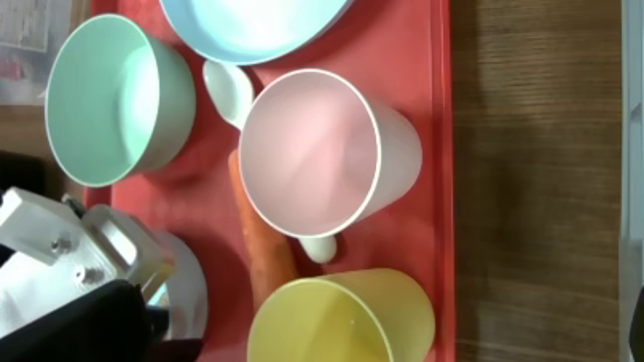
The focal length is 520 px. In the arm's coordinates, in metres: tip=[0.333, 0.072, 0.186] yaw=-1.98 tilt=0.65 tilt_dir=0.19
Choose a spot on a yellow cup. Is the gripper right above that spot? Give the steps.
Yellow cup: at (341, 337)
Where the gripper would land: (531, 218)
Offset right in the picture ≈ -0.104 m
Offset up in the picture ≈ -0.070 m
Picture right, in the arm's axes = (cos(yaw), sin(yaw)) = (cos(-1.98), sin(-1.98)) = (-0.398, -0.917)
Picture up, in the arm's axes = (-sin(yaw), cos(yaw)) = (0.917, -0.398)
Move = offset right · picture right + offset up · picture up = -0.104 · (-0.398, -0.917) + (-0.070) · (0.917, -0.398) = (-0.023, 0.123) m
Target = tip + move = (0.333, 0.072) + (-0.023, 0.123) = (0.310, 0.195) m
Length of the move = √((-0.023)² + 0.123²) = 0.125 m
Lined up (within 0.02 m)? 0.125 ≥ 0.02, so no
